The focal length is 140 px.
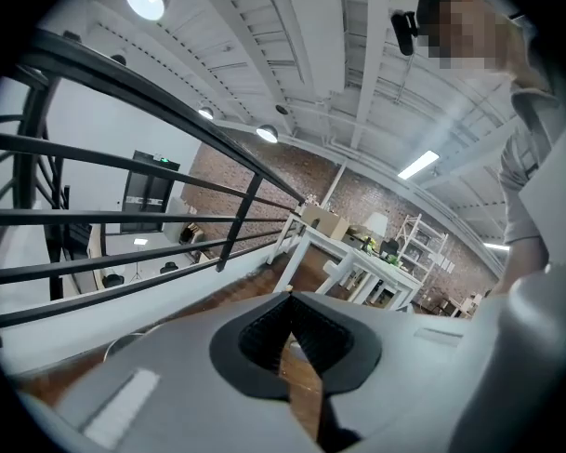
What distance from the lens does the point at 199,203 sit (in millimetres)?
5165

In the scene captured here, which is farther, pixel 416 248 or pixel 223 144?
pixel 416 248

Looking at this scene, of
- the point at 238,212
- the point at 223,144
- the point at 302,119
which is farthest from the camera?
the point at 302,119

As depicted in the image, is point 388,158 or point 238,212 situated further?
point 388,158

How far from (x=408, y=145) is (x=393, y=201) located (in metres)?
1.553

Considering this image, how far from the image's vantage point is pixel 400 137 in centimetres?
197.8

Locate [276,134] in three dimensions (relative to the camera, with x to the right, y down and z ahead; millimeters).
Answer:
(-151, -2003, 2729)

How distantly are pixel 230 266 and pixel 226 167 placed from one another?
4.626 metres

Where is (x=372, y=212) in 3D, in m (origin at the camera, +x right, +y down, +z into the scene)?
(2.372, -0.372, 3.340)

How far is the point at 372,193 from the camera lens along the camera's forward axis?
3.324 metres

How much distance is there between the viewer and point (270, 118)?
12.974ft

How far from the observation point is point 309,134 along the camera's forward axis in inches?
151.45

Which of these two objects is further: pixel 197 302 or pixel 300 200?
pixel 300 200

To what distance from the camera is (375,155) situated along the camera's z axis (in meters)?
3.102

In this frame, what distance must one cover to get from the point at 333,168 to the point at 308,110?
1.789 metres

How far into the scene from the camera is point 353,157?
3.143m

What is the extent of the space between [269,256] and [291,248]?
48.04 inches

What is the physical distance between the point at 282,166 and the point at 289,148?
25.38 inches

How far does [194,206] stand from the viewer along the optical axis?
5.251 meters

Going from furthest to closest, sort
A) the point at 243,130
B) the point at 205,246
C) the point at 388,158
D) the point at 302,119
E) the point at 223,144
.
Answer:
the point at 243,130 → the point at 302,119 → the point at 388,158 → the point at 205,246 → the point at 223,144

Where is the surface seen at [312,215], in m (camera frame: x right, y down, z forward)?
(0.190, -0.072, 0.882)

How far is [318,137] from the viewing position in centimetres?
377.4

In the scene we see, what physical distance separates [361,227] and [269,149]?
421.6cm
